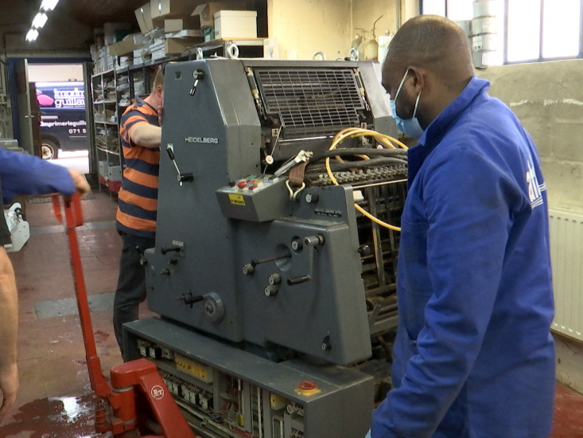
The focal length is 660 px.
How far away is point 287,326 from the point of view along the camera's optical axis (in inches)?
94.9

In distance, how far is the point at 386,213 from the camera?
2592 millimetres

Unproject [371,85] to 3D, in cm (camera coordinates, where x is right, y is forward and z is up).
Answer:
(36, 299, 61)

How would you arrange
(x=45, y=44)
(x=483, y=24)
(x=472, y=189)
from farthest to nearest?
(x=45, y=44) > (x=483, y=24) > (x=472, y=189)

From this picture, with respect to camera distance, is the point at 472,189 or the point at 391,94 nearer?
the point at 472,189

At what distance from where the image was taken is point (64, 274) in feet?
19.7

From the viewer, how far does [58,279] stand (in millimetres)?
5856

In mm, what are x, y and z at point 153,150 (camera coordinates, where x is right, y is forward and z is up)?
(-692, 3297, 342)

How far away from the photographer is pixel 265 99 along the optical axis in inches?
102

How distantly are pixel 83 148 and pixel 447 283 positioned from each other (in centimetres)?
1577

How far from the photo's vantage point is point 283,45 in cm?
540

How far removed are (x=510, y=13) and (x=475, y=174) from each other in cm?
287

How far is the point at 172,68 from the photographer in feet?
8.98

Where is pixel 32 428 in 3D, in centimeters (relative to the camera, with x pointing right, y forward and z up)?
(-126, 317, -102)

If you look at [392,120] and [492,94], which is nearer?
[392,120]

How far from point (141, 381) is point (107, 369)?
1228mm

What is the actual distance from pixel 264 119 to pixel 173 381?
1.27 metres

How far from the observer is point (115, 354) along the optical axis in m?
4.05

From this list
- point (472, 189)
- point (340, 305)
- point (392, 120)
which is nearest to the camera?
point (472, 189)

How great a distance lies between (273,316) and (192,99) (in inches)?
36.3

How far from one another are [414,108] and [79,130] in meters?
15.6

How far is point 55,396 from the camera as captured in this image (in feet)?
11.6

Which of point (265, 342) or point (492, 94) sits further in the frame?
point (492, 94)
